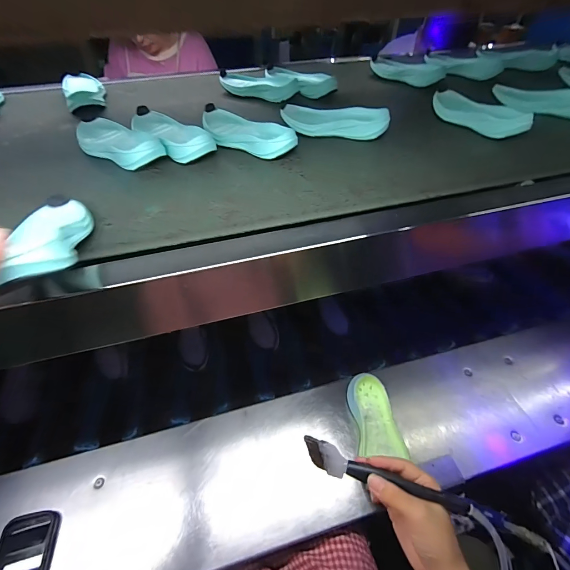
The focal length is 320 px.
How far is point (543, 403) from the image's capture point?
67.6 cm

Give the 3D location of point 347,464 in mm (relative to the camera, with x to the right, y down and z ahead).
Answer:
(68, 195, 343)

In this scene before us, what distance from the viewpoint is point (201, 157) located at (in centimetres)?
52.4

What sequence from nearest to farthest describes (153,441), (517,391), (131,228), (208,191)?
(131,228) < (208,191) < (153,441) < (517,391)

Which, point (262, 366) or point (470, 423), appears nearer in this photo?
point (470, 423)

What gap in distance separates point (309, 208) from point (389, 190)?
0.397ft

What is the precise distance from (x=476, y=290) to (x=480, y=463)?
0.440 m

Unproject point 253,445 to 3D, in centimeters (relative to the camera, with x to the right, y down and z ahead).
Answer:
(-6.1, 31.1, 61.1)

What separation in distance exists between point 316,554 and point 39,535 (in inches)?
18.12

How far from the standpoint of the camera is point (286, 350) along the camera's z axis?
0.798 metres

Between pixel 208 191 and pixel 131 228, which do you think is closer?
pixel 131 228

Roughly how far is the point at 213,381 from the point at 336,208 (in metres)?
0.527

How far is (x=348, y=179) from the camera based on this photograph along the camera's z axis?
0.475 meters

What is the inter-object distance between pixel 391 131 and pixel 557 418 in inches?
26.28

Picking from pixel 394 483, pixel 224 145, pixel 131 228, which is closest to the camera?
pixel 394 483

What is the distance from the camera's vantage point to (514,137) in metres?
0.565

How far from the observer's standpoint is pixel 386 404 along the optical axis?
0.632 meters

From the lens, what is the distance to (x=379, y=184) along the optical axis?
0.461 m

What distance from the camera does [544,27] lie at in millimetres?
1406

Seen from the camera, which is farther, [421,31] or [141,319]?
[421,31]

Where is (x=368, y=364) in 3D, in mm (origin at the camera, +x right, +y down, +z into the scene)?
(203, 194, 769)

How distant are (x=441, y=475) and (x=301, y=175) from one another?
0.579 m

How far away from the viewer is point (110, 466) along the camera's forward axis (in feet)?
1.945
